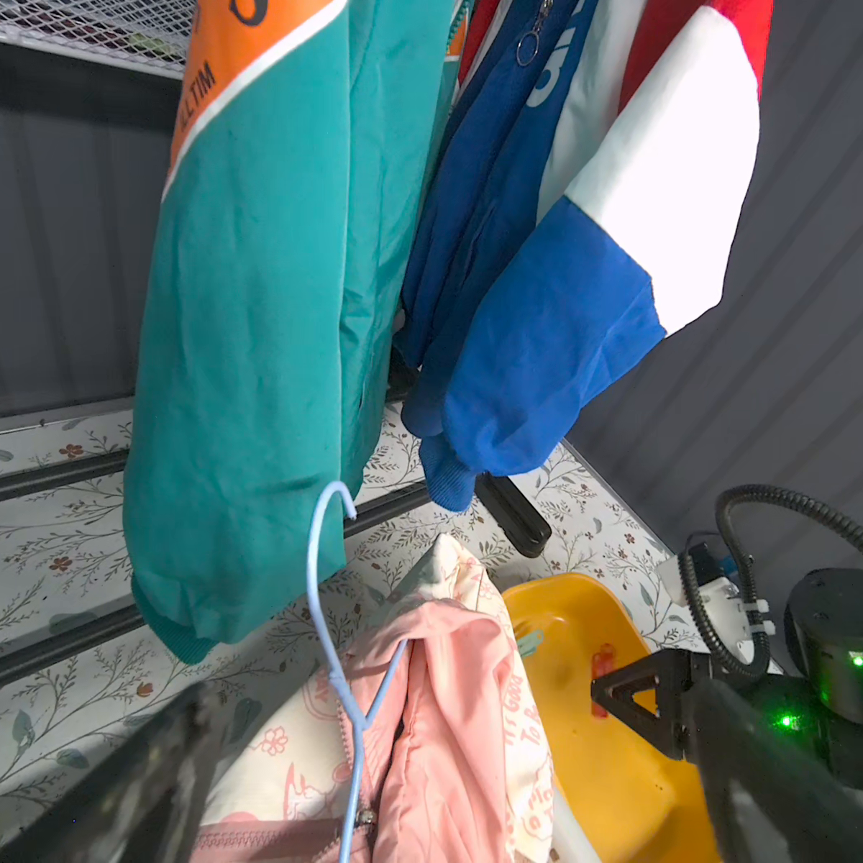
By how much should the gripper move forward to bring its tips level with the white basket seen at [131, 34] in centimetres? A rough figure will do. Digits only.
=> 32
Horizontal alignment with the white basket requires moving which way, left or right?
=> left
